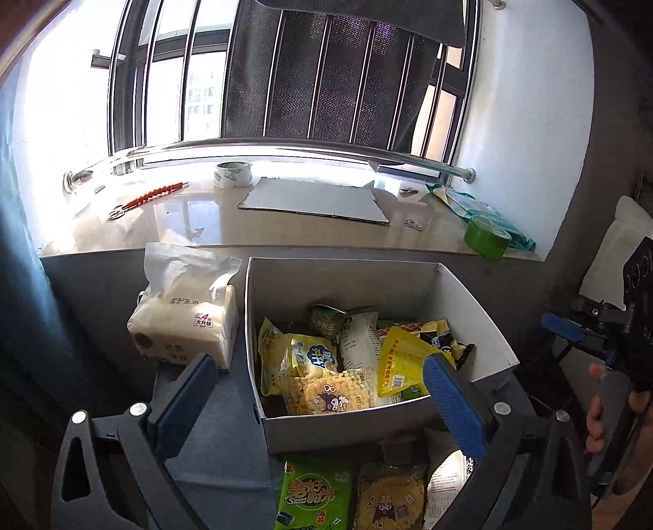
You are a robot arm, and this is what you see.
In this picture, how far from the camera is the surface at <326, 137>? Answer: 647 mm
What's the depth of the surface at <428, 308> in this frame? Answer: 384 mm
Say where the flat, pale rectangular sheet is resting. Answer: It is lying on the glossy windowsill, in front of the metal railing.
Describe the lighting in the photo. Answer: Bright, overexposed window with a darker foreground.
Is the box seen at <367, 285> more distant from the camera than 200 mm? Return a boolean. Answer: true
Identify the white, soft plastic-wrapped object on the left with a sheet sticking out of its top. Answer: It is a pack of tissues.
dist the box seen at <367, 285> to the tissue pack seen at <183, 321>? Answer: 249 mm
